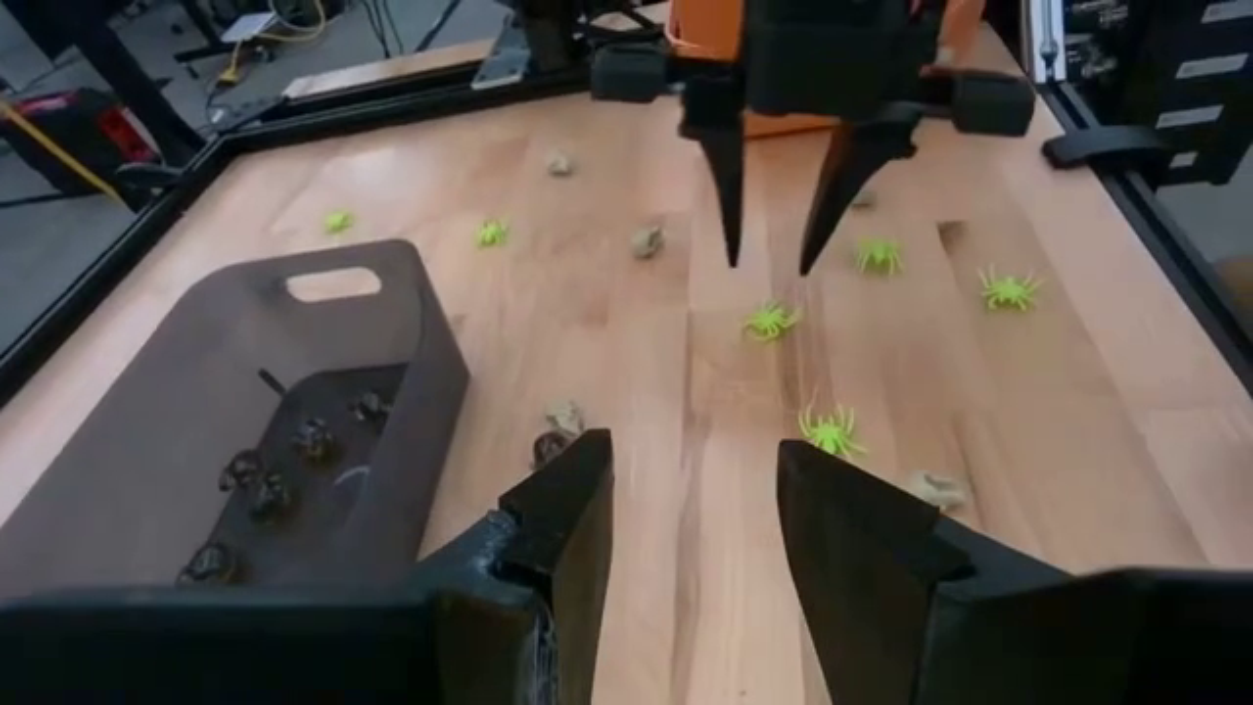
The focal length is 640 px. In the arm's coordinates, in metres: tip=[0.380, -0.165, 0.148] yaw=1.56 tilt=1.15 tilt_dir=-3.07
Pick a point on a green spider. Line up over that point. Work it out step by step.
Green spider: pixel (1007, 290)
Going straight down, the gripper lands: below the image
Offset right in the image ~ 0.155 m
Offset up in the image ~ 0.182 m
Image right, in the arm's axes = (cos(yaw), sin(yaw)) = (cos(1.56), sin(1.56)) = (0.011, 1.000)
Image up, in the arm's axes = (-sin(yaw), cos(yaw)) = (-1.000, 0.011)
Move = offset right * image right + offset up * image up = 0.155 * (0.011, 1.000) + 0.182 * (-1.000, 0.011) = (-0.180, 0.157) m
New position = tip + move = (0.380, -0.165) + (-0.180, 0.157) = (0.200, -0.008) m
Distance to move = sqrt((-0.180)**2 + 0.157**2) = 0.239 m
Lined up before the move (within 0.02 m)? 0.239 >= 0.02, so no
